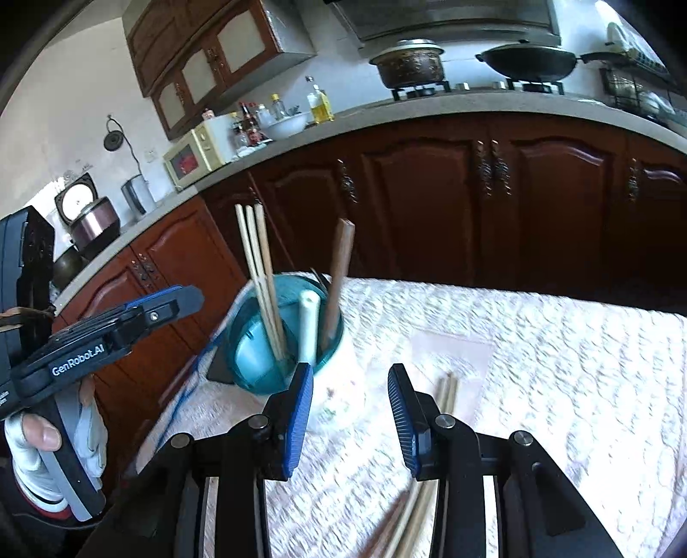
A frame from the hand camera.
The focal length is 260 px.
Next: the cloth located at (557, 365) or pixel (287, 108), which is closer to the camera?

cloth located at (557, 365)

Tell me if the chopsticks located at (257, 267) is farther away than the wooden handle located at (339, 274). Reply YES or NO.

YES.

What's the 3D distance the utensil holder located at (244, 339) to the cloth located at (557, 365) (millimeters)? Digits only.

330

